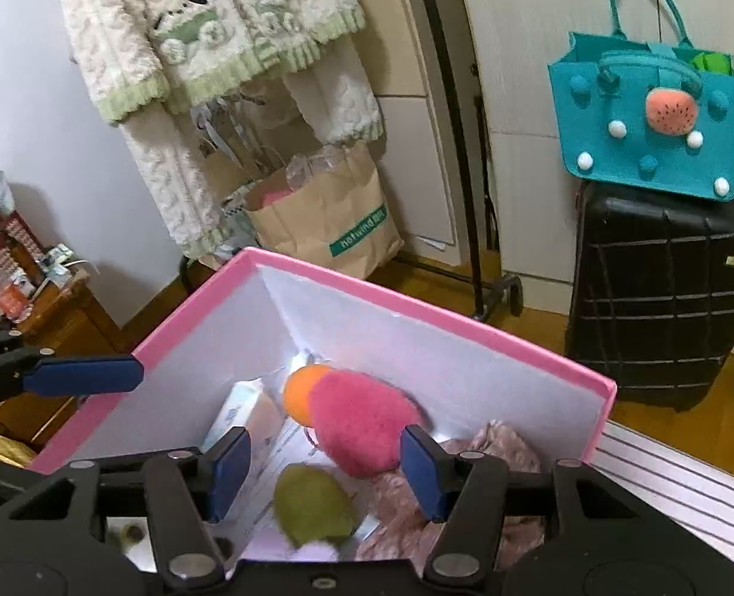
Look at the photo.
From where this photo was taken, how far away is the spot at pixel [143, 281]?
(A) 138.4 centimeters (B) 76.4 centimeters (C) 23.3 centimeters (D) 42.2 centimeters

A

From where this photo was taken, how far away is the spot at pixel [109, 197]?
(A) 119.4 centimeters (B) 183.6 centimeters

A

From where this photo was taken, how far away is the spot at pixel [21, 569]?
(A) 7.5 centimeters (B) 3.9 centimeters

B

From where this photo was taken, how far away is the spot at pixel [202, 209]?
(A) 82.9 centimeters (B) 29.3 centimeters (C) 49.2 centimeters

A

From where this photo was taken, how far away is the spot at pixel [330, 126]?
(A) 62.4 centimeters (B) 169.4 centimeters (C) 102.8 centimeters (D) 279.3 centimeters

C

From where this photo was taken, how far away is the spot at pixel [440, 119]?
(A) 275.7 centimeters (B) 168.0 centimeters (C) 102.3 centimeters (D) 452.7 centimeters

C

